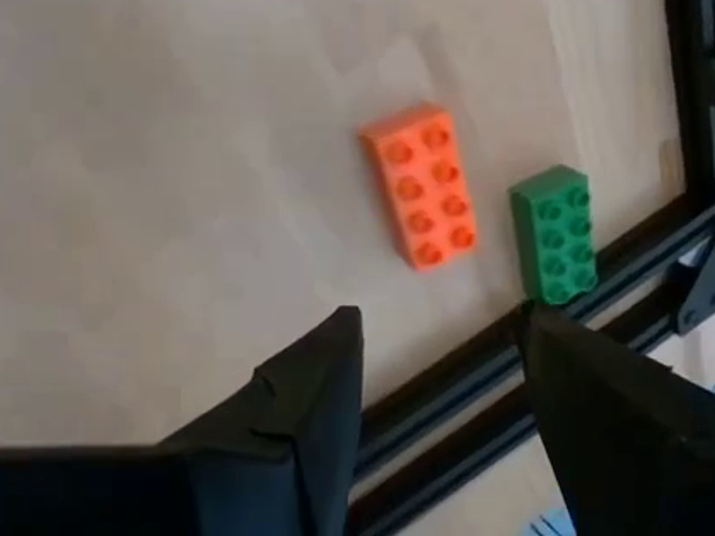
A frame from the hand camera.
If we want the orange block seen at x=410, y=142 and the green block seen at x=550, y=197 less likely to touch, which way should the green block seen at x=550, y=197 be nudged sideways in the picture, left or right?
right
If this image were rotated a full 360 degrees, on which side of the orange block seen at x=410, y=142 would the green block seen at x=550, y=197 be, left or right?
right
